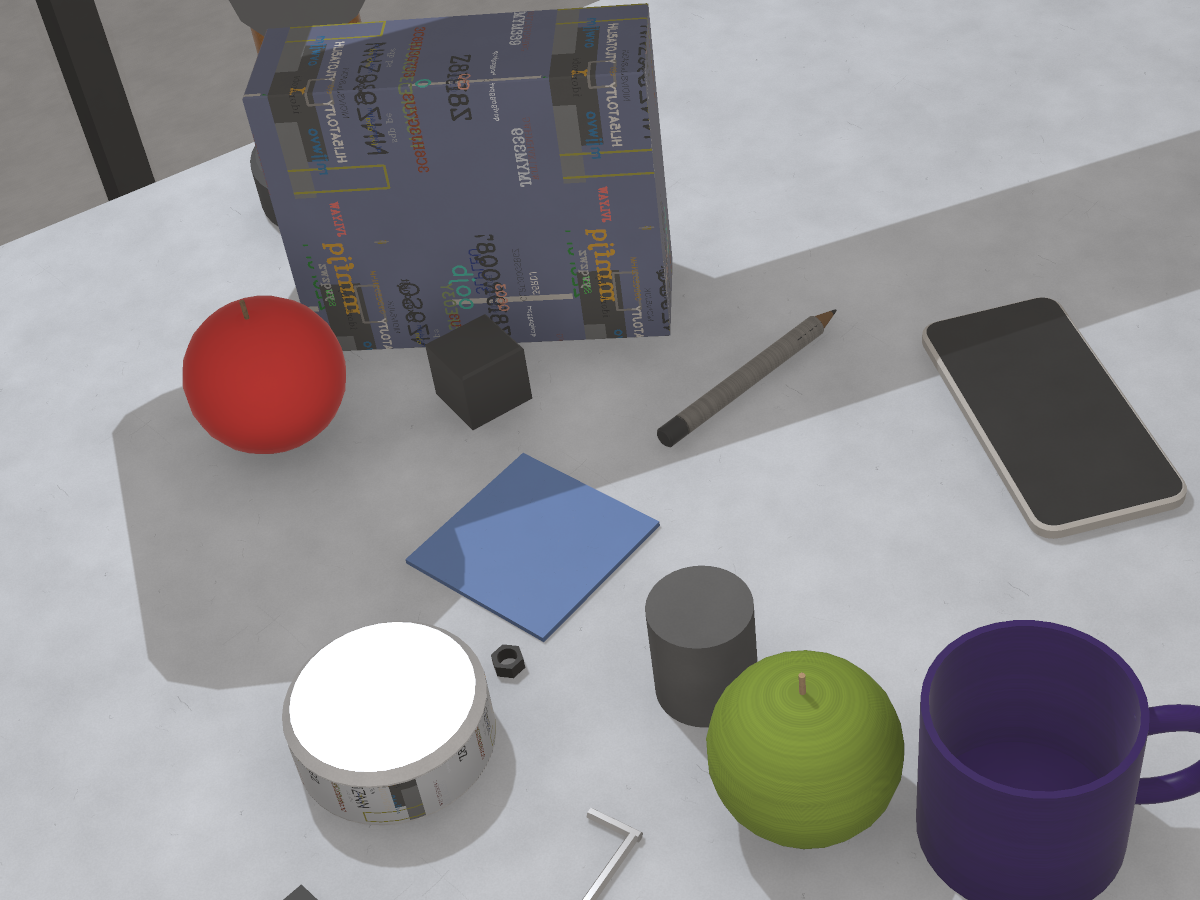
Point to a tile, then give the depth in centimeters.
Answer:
(533, 545), 81.2 centimeters

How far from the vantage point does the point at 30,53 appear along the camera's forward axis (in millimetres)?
2880

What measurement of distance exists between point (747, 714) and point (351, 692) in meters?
0.170

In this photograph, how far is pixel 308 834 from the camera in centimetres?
71.3

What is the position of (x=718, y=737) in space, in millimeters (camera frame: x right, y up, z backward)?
(45, -109, -662)

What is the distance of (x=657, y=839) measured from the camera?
2.278 ft

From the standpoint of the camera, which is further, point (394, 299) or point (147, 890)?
point (394, 299)

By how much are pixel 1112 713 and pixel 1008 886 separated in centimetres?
7.6

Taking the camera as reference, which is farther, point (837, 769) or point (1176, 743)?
point (1176, 743)

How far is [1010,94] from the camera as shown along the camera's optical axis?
1.040 meters

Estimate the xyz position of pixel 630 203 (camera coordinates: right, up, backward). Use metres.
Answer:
(0.015, 0.120, -0.855)

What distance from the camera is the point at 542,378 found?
0.900 metres

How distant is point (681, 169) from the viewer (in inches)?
40.17

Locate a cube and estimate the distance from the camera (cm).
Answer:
(479, 371), 85.6 cm

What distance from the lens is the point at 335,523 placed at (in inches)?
33.08

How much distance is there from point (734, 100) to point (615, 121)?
26.1cm

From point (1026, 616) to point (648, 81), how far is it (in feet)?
0.994

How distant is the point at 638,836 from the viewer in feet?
2.269

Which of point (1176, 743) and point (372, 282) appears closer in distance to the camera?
point (1176, 743)
